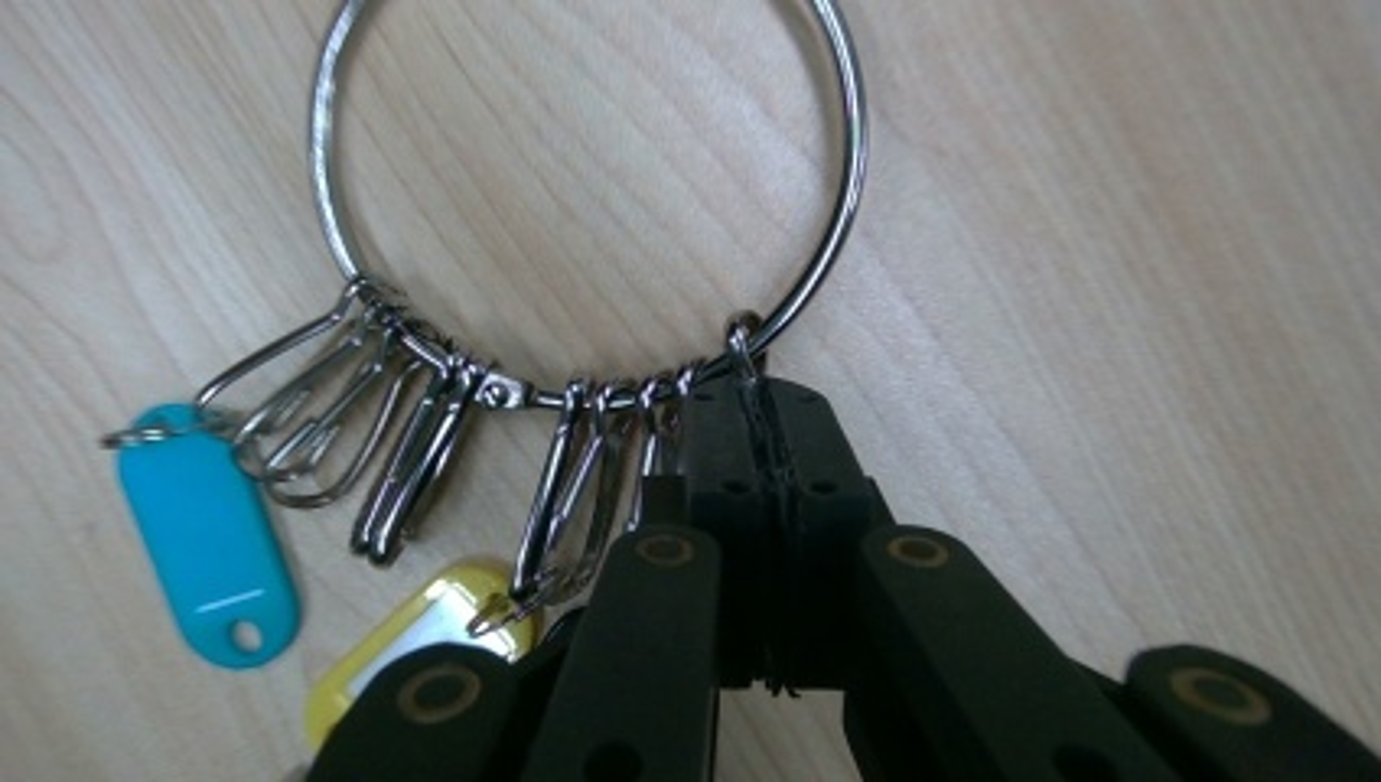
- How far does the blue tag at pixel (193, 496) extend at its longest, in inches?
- The estimated length of the blue tag at pixel (193, 496) is 1.8 in.
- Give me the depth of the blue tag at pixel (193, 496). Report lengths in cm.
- The blue tag at pixel (193, 496) has a depth from the camera of 11.8 cm.
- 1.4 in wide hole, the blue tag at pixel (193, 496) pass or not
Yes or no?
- yes
